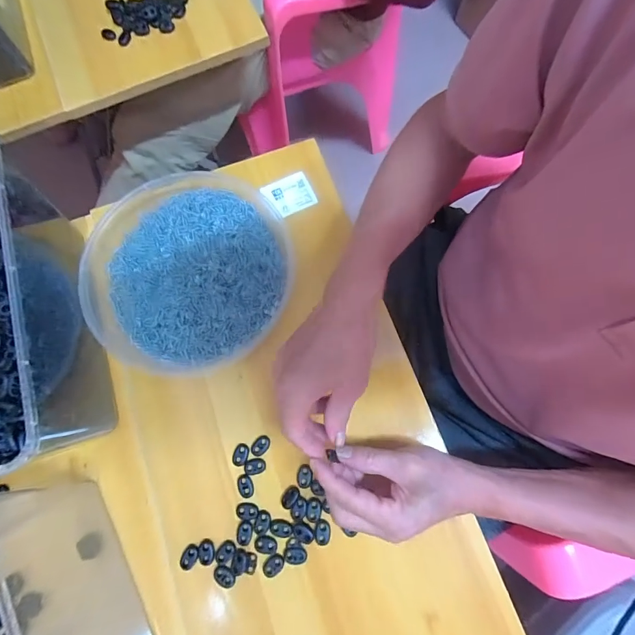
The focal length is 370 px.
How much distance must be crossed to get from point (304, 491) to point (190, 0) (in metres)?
0.681

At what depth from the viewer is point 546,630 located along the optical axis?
53.5 cm

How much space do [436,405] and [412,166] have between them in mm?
276

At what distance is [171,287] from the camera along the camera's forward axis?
396mm

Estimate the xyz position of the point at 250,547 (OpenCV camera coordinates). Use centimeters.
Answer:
(-6.6, 22.5, 35.7)

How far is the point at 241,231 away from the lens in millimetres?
412

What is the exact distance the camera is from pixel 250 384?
0.395 meters

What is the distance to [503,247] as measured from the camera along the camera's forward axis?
1.001 ft

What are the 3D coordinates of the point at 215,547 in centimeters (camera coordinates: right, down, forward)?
(-10.1, 22.6, 35.9)

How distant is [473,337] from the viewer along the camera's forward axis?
0.391 metres

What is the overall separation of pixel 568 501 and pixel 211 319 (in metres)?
0.368

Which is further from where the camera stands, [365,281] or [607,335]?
[365,281]

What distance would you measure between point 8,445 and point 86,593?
7.84 inches

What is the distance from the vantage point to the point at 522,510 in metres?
0.312

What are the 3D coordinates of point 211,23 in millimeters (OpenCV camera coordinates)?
(-153, -426, 528)

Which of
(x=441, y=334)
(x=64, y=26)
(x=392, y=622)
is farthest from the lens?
(x=64, y=26)

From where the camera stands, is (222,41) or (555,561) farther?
(222,41)

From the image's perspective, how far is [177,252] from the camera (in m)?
0.411

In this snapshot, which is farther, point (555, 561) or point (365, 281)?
point (555, 561)

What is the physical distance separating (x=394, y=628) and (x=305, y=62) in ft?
2.774

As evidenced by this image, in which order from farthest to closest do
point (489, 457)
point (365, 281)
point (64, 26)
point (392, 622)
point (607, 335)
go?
point (64, 26), point (489, 457), point (392, 622), point (365, 281), point (607, 335)

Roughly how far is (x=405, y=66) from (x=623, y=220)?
4.124ft

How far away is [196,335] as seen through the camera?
0.388 m
